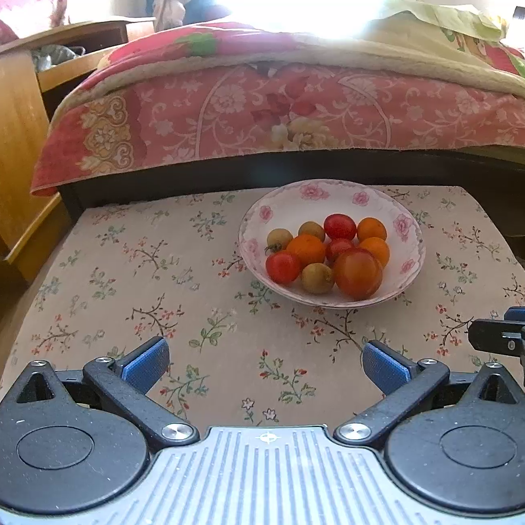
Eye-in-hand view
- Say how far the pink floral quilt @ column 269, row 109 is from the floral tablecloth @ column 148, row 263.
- 9.1 inches
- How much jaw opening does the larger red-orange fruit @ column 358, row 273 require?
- 1.6 inches
